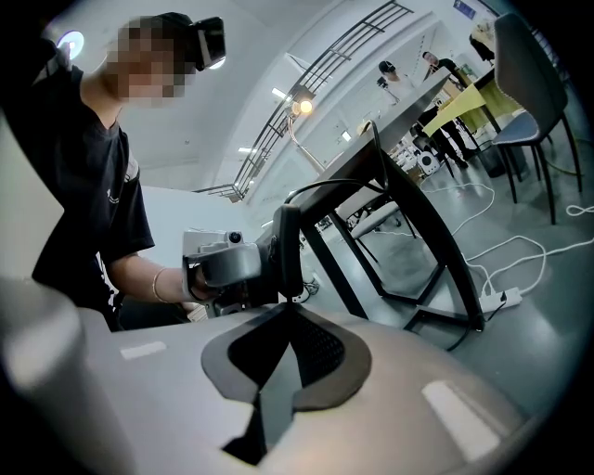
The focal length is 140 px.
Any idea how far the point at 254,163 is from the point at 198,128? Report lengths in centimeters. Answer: 256.7 cm.
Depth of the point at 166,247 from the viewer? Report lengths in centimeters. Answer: 137.9 cm.
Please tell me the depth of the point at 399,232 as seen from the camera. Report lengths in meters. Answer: 1.355 m.
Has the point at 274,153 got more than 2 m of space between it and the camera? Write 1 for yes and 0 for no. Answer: 1
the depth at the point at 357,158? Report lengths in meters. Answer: 0.214 m.
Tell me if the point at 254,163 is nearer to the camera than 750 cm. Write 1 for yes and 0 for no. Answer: 1
